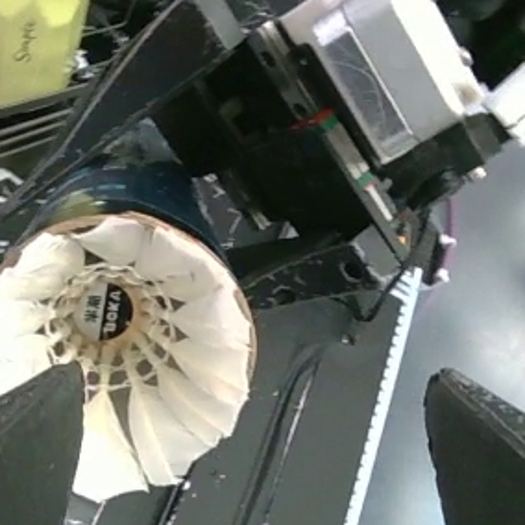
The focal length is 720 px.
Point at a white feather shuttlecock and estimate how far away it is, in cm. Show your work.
Position in the image: (121, 296)
Endpoints: (29, 241), (211, 448)
Size in pixels = sqrt((211 - 29)**2 + (448 - 241)**2) = 276 px
Real size ~ 6.6 cm
Distance = focal length * real size / size in pixels = 720 * 6.6 / 276 = 17.2 cm
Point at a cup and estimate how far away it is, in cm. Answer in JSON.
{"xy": [13, 15], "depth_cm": 43.9}
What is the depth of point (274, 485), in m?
0.503
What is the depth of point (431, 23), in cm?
18.4
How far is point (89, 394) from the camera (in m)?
0.181
